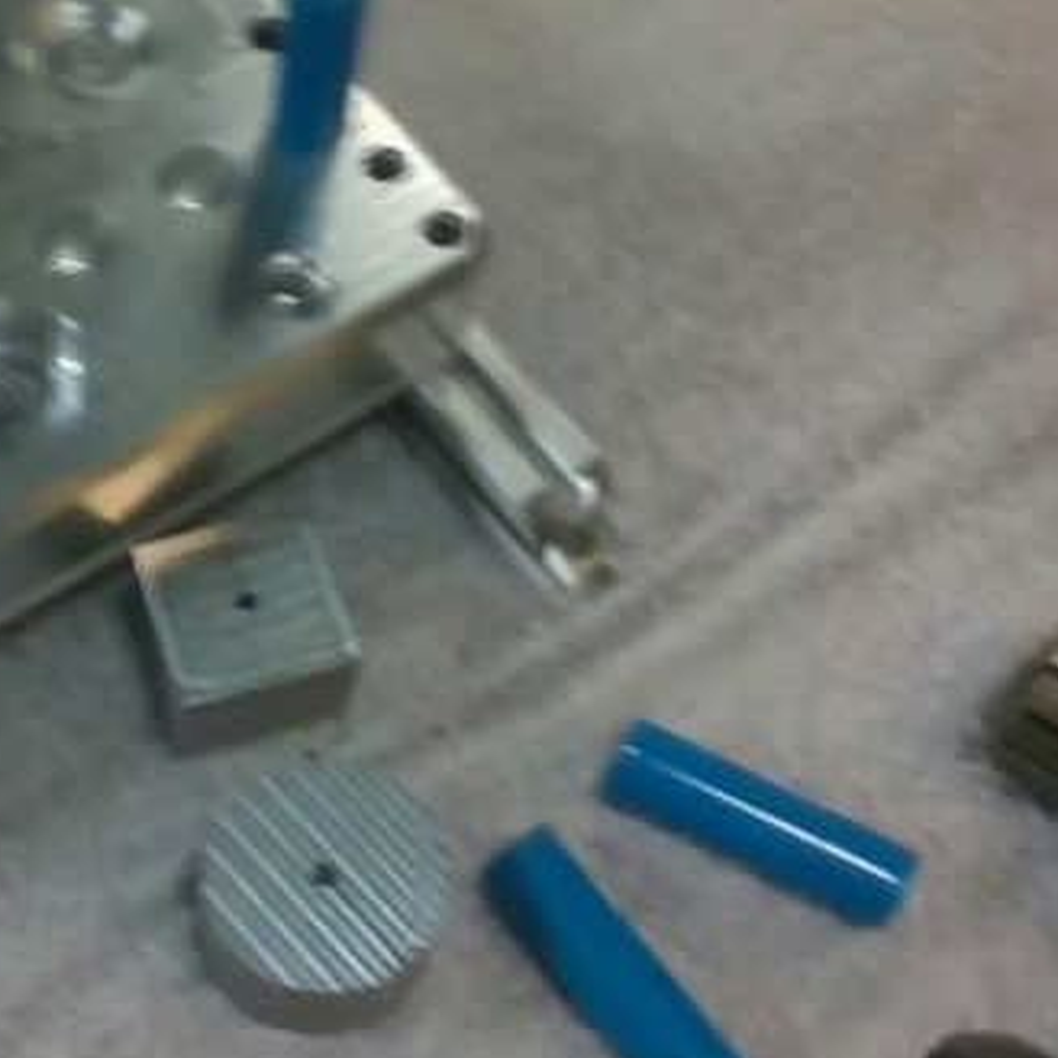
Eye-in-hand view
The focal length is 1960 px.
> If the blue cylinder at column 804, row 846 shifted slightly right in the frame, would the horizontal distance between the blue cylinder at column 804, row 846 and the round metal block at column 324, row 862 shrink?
no
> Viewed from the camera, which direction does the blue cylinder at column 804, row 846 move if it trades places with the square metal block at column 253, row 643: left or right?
left
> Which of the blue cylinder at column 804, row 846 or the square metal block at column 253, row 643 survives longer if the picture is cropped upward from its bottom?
the square metal block
